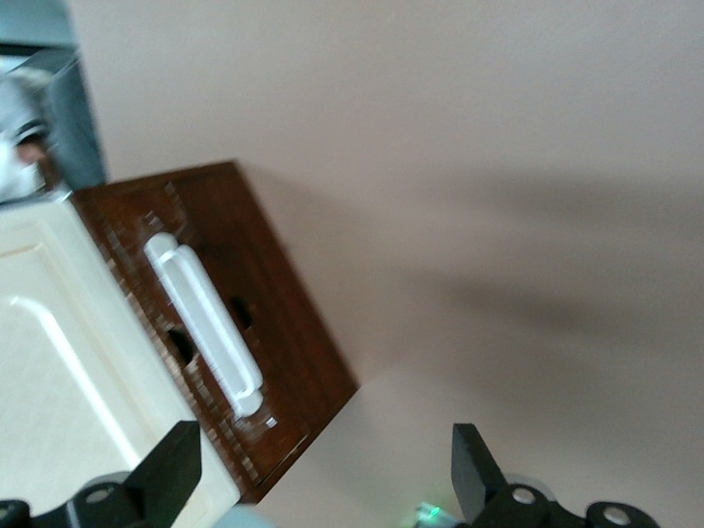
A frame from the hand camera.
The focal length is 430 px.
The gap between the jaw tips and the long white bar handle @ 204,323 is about 30.1 centimetres.
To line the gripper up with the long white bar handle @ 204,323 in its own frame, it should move 13.9 centimetres to the left and 4.6 centimetres down.
